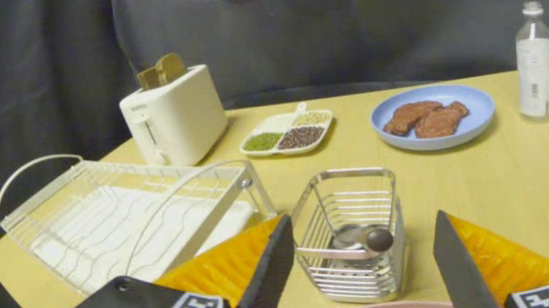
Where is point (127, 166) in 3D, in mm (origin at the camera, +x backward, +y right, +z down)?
(-490, -238, 34)

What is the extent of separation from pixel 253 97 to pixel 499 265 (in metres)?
0.920

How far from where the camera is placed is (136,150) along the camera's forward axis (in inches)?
33.10

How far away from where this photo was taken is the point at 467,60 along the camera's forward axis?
2.115ft

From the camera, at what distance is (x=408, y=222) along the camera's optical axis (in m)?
0.338

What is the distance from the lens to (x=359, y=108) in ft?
2.026

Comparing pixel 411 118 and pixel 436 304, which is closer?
pixel 436 304

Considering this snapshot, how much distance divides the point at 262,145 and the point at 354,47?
0.393 metres

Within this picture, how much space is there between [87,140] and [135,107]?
641mm

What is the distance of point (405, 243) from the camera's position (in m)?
0.314

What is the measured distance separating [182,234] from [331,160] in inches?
10.07

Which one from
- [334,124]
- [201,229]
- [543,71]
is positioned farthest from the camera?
[334,124]

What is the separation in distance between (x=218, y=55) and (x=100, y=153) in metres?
0.604

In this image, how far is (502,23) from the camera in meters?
0.552

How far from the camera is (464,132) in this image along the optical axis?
38.6 centimetres

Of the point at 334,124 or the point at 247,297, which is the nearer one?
the point at 247,297

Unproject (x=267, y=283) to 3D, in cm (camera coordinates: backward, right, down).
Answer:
(-11.1, -0.6, 5.4)

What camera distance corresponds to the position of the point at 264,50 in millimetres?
858

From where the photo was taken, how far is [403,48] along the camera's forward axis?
2.300 ft

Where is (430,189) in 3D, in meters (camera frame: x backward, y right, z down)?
(-0.364, 0.184, 0.056)

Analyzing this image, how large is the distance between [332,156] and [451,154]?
0.182 m

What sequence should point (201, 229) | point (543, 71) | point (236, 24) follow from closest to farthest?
1. point (201, 229)
2. point (543, 71)
3. point (236, 24)

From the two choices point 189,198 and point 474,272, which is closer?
point 474,272
